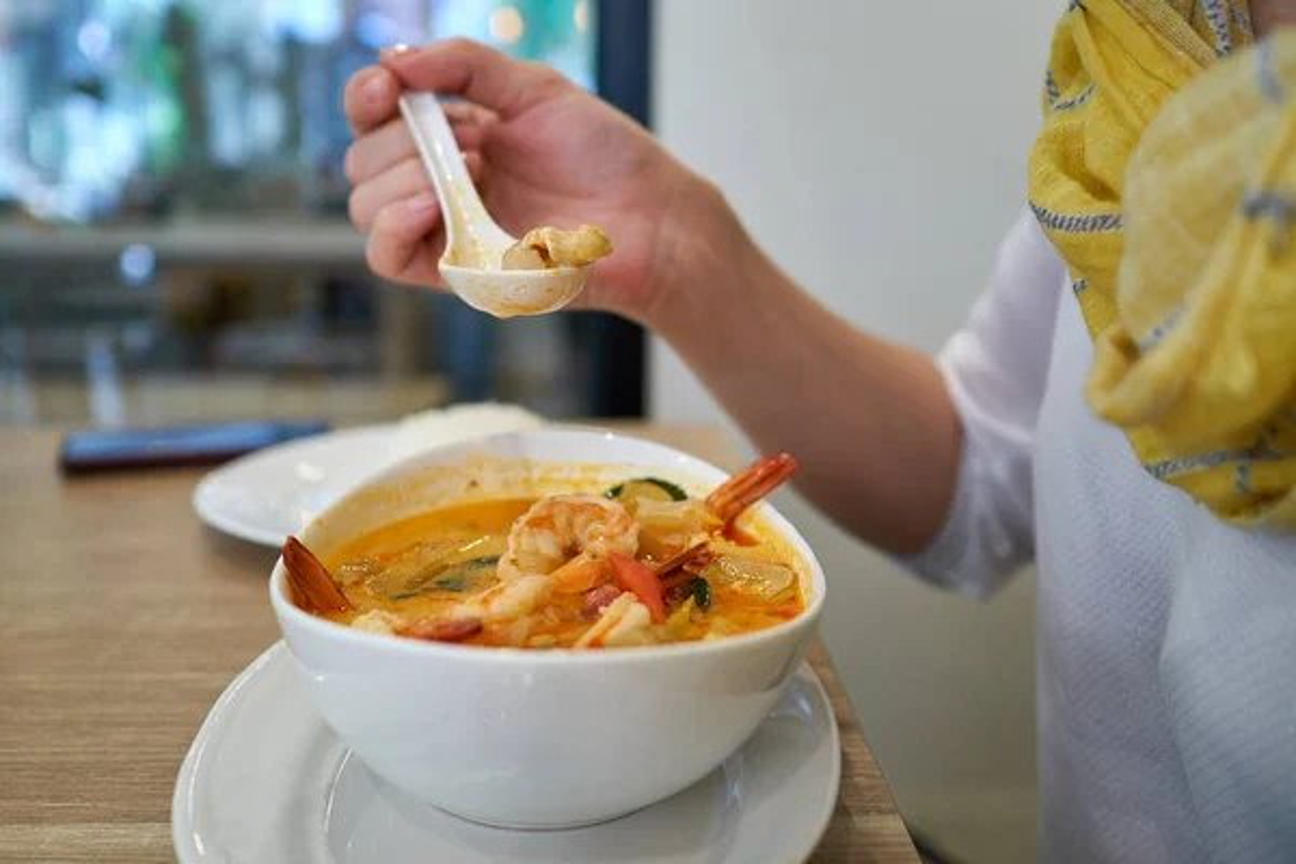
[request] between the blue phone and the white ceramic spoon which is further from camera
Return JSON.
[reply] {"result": "blue phone"}
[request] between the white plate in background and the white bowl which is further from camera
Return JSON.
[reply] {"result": "white plate in background"}
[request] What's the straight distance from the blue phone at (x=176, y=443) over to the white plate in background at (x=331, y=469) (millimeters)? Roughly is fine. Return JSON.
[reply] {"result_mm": 97}
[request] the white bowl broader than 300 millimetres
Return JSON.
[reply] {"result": false}
